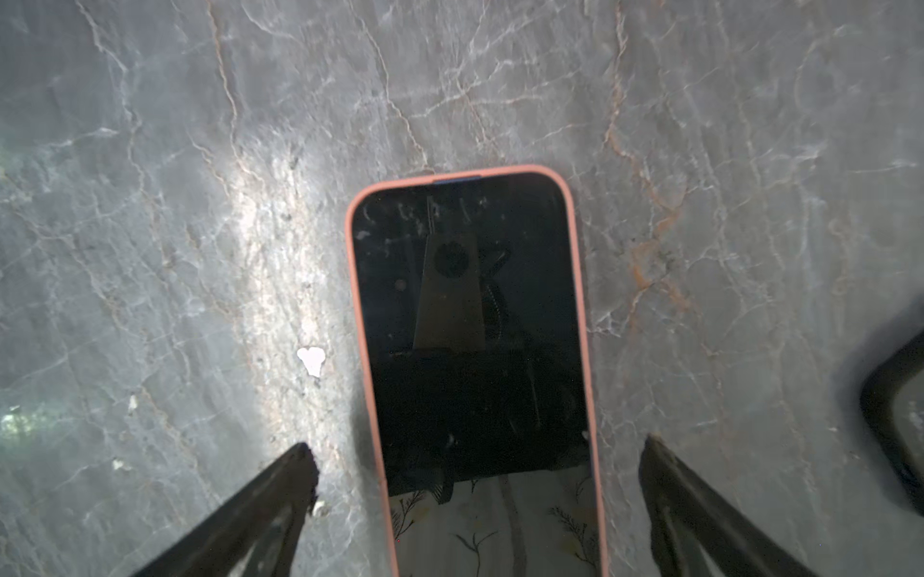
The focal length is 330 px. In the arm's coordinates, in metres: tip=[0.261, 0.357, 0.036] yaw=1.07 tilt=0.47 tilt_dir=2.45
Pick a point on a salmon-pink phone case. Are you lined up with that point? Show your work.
Salmon-pink phone case: at (362, 309)
Spot straight below the gripper: (465, 432)
Offset right in the picture ≈ -0.035 m
Offset up in the picture ≈ 0.040 m
Picture right, in the arm's axes = (cos(yaw), sin(yaw)) = (cos(1.07), sin(1.07)) = (0.480, 0.877)
Picture up, in the arm's axes = (-sin(yaw), cos(yaw)) = (-0.877, 0.480)
Move = offset right * picture right + offset up * picture up = -0.035 * (0.480, 0.877) + 0.040 * (-0.877, 0.480) = (-0.052, -0.011) m
New position = tip + move = (0.261, 0.357) + (-0.052, -0.011) = (0.209, 0.346) m
Distance to move = sqrt((-0.052)^2 + (-0.011)^2) = 0.053 m
Lined up (within 0.02 m)? 0.053 >= 0.02, so no
